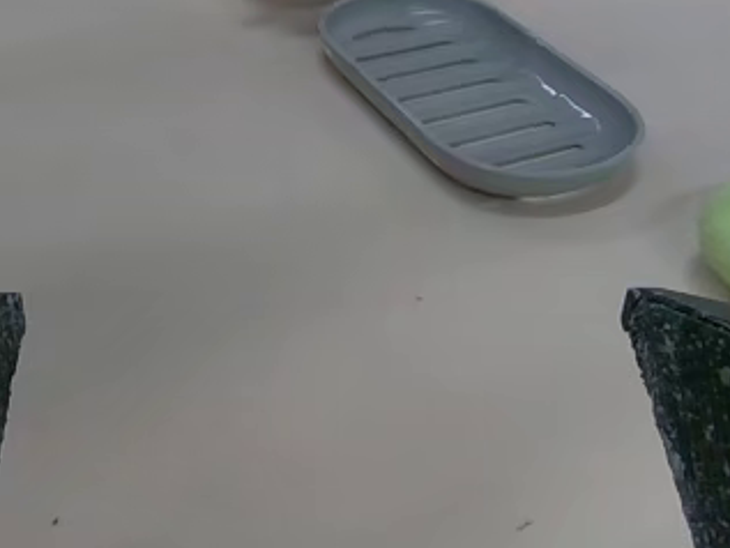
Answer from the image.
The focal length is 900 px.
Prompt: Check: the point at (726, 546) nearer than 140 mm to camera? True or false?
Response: True

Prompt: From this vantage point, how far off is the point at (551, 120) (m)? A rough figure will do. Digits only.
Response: 0.23

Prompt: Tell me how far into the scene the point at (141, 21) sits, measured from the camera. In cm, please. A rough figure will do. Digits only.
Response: 26

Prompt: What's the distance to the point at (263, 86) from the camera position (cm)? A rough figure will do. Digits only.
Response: 24

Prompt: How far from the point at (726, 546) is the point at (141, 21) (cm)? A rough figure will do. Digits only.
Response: 22

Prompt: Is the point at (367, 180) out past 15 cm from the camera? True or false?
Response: True

